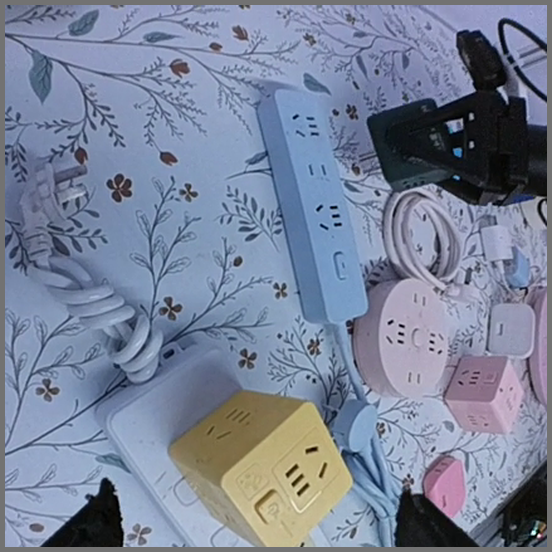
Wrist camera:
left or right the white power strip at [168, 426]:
left
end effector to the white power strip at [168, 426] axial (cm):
10.3
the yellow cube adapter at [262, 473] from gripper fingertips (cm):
8.5
